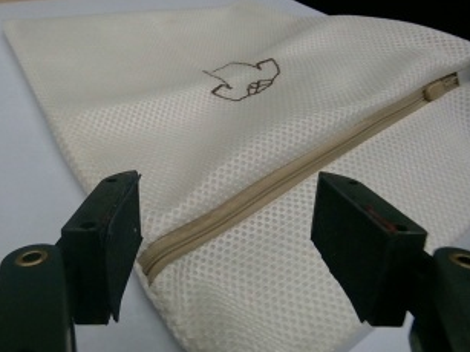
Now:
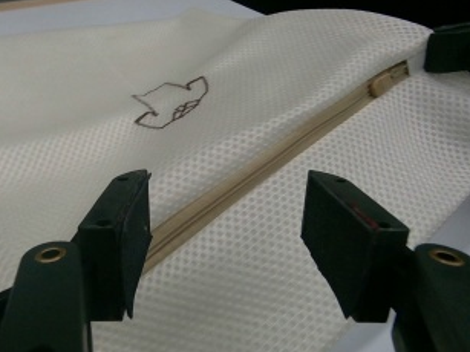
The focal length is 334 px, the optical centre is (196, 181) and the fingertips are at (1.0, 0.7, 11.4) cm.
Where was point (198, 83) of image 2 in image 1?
[268, 64]
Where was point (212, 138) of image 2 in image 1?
[289, 116]
